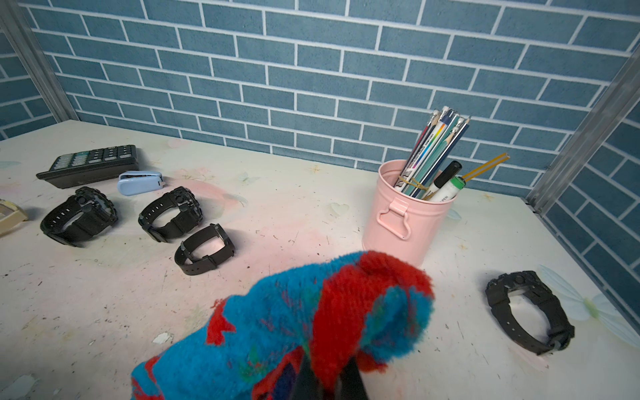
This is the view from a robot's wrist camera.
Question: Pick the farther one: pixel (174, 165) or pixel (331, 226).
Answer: pixel (174, 165)

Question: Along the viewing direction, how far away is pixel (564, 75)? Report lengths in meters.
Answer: 0.406

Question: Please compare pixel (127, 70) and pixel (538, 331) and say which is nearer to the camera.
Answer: pixel (538, 331)

